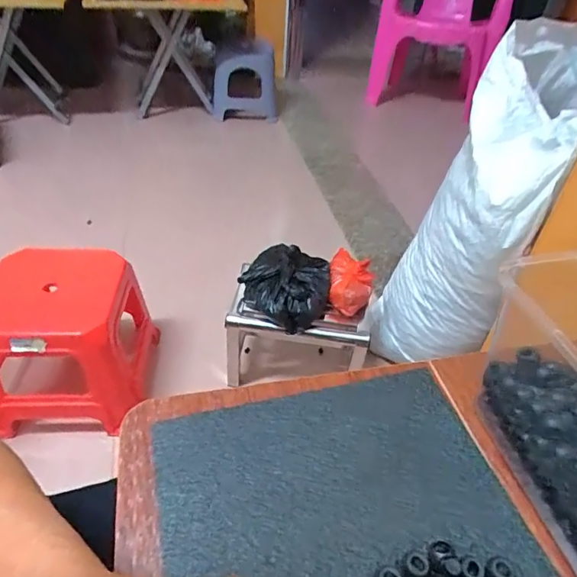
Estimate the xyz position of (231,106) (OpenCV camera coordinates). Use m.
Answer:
(-0.304, -0.975, 2.465)

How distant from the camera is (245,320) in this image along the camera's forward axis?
37.01 inches

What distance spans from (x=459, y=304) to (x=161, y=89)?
2.006 m

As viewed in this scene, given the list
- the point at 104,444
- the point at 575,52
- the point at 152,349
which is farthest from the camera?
the point at 152,349

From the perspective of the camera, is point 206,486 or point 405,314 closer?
point 206,486

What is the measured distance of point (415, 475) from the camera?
348mm

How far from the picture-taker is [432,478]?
0.347 metres

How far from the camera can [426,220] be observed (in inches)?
35.98

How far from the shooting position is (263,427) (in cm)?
36.8

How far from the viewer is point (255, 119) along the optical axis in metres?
2.334

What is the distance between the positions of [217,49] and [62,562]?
2.812 m

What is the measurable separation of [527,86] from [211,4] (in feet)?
7.181

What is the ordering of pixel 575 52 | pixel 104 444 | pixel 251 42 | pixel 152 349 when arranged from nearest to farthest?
pixel 575 52
pixel 104 444
pixel 152 349
pixel 251 42

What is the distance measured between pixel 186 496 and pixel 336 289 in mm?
688

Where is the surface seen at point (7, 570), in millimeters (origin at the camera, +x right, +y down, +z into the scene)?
(-144, 145, 236)

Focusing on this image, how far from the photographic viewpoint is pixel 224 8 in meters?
2.451

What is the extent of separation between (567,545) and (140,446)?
31.8 centimetres

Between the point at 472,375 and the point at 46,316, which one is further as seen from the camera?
the point at 46,316

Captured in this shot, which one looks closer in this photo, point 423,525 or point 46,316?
point 423,525

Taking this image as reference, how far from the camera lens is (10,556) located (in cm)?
24.0

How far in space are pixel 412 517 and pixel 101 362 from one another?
74.9 centimetres

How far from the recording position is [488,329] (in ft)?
2.781

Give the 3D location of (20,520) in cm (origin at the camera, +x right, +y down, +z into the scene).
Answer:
(-15.1, 13.1, 26.0)
